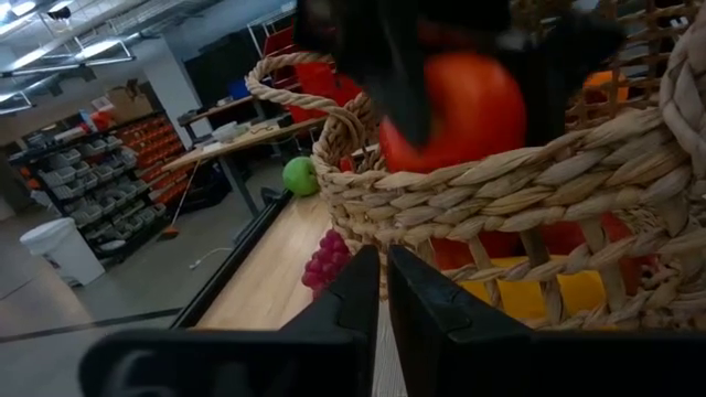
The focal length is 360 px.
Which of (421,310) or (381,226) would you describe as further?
(381,226)

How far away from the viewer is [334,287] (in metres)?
0.075

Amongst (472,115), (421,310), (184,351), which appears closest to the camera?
(184,351)

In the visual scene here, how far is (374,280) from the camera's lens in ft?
0.267

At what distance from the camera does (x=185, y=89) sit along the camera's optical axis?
477.7 cm

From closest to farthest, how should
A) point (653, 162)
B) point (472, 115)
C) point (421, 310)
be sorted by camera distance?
1. point (421, 310)
2. point (653, 162)
3. point (472, 115)

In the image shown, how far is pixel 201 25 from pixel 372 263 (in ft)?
17.836

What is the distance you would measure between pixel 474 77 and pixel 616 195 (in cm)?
7.1

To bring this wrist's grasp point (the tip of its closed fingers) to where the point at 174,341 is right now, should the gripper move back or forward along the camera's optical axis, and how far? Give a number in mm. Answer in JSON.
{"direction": "back", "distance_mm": 76}

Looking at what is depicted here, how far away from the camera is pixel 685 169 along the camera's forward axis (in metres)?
0.112

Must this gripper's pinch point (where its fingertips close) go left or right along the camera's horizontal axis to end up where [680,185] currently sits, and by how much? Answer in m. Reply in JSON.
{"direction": "right", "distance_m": 0.092}

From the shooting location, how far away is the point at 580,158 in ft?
0.381

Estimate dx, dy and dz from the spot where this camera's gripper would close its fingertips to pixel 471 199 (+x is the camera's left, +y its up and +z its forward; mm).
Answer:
(-34, 20, 26)

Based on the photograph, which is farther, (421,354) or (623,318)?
(623,318)

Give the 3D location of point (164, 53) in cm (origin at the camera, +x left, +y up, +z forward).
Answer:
(253.9, 196.5, 470.6)

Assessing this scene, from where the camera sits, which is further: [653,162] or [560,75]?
[560,75]

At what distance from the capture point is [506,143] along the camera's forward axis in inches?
6.11

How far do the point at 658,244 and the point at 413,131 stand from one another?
0.100 m

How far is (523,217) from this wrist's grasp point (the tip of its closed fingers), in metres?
0.055

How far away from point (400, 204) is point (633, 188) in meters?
0.081

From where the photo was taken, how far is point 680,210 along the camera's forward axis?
0.118 meters

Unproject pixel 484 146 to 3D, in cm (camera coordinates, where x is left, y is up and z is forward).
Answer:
(-5.5, 2.4, 15.3)

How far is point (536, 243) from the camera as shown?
136mm

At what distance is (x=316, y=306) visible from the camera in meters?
0.066

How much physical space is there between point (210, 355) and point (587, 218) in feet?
0.432

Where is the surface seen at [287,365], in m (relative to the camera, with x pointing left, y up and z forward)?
(0.006, -0.016, 0.034)

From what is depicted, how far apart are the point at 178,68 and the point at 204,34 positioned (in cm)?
57.9
